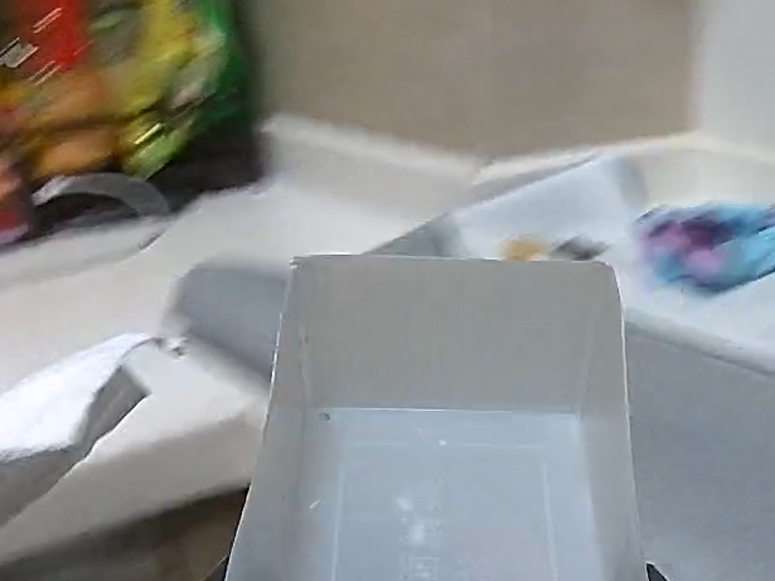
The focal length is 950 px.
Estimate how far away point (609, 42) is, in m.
0.662
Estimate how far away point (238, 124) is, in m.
0.822
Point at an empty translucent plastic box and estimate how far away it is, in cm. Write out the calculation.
Pixel: (440, 524)
Edge pixels: (235, 542), (642, 552)
Span in the image = sqrt((642 - 235)^2 + (552 - 542)^2) = 407 px
Physical span: about 6.0 cm
Distance from the camera = focal length * physical span / span in the image = 950 * 6.0 / 407 = 14.0 cm
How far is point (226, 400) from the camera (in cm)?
43.3
